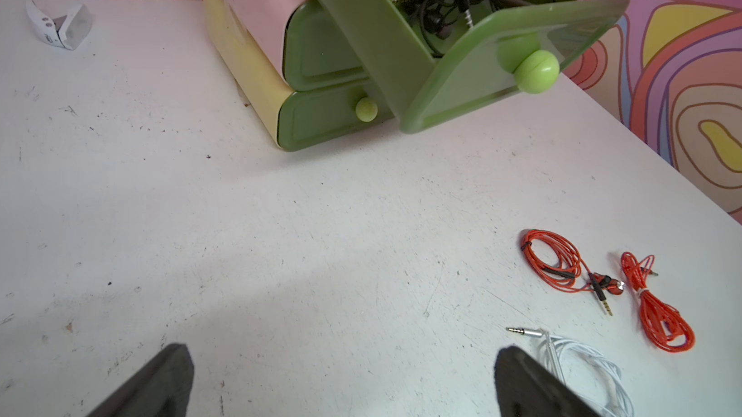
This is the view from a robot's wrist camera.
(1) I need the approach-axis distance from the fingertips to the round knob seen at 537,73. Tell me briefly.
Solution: 12.7 cm forward.
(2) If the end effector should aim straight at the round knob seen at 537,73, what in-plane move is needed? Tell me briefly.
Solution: 11.0 cm right and 6.5 cm up.
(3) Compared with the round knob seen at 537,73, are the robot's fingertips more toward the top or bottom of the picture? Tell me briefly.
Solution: The robot's fingertips are closer to the bottom edge than the round knob seen at 537,73.
